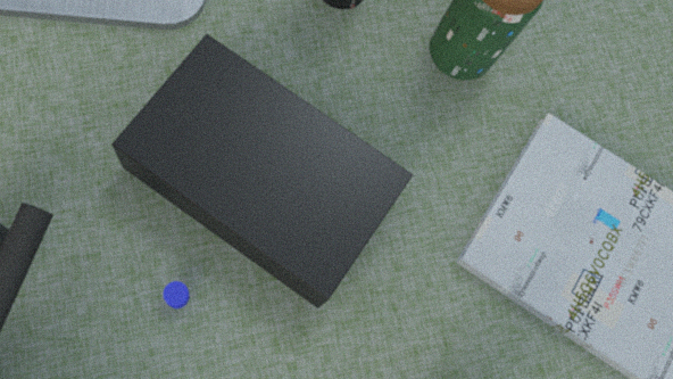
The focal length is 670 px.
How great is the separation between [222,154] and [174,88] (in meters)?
0.071

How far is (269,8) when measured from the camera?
0.654 meters

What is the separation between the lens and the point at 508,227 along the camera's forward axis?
24.10 inches

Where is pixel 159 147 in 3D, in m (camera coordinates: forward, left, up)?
(0.531, 0.143, 0.034)

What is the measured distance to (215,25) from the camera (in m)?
0.640

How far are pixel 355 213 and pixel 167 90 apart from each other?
186mm

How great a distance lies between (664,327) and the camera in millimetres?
609

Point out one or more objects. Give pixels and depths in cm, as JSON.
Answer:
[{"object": "box", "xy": [262, 169], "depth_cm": 54.0}, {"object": "jar", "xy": [490, 10], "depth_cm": 55.1}]

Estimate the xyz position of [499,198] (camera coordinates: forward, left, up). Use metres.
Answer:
(0.618, -0.147, -0.008)

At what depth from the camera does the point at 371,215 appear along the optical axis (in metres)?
0.544

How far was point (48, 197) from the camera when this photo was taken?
569 millimetres

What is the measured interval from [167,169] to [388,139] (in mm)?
215

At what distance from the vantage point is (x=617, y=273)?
0.616m

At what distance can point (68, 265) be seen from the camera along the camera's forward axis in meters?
0.556
